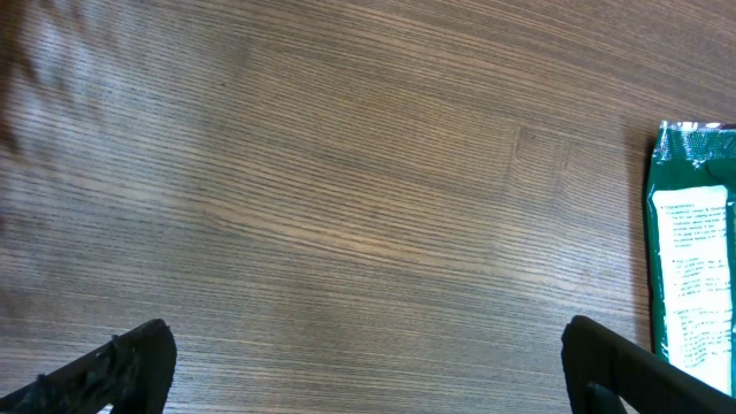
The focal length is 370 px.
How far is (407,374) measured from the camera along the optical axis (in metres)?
0.22

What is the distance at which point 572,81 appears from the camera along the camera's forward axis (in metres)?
0.24

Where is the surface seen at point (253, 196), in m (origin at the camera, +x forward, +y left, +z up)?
(0.200, 0.062, 0.006)

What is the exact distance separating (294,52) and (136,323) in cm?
16.5

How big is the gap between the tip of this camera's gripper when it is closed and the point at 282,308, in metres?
0.12

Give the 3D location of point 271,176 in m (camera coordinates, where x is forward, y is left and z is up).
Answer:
(0.202, 0.053, 0.017)

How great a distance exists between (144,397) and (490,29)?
0.24 meters

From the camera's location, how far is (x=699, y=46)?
0.854ft

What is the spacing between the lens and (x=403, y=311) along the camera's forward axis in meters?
0.22

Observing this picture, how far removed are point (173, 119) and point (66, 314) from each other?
0.362ft

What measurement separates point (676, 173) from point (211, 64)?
0.30m

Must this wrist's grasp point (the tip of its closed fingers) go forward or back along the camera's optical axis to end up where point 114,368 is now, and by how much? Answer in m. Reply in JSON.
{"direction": "back", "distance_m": 0.025}

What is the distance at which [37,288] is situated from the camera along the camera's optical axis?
18.0cm

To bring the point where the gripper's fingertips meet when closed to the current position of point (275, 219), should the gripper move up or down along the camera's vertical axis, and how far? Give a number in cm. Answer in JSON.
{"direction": "up", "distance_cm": 2.8}

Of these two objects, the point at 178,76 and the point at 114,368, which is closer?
the point at 114,368

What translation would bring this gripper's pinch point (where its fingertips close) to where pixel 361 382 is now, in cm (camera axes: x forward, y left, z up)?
(11.7, 0.3, -6.6)

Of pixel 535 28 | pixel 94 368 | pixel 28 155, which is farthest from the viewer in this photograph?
pixel 535 28

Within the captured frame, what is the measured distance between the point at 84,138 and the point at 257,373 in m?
0.15

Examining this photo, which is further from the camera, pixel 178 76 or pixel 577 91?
pixel 577 91

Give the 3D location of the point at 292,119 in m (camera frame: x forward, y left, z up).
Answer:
(0.204, 0.042, 0.049)

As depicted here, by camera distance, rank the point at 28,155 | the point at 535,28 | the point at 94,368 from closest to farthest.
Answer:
the point at 94,368 → the point at 28,155 → the point at 535,28

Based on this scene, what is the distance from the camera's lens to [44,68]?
18.1cm

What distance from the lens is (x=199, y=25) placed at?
0.639 feet

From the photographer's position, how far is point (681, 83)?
0.844ft

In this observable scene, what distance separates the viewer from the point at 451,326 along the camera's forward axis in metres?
0.22

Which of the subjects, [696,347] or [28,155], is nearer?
[28,155]

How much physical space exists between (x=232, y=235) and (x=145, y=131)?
0.07m
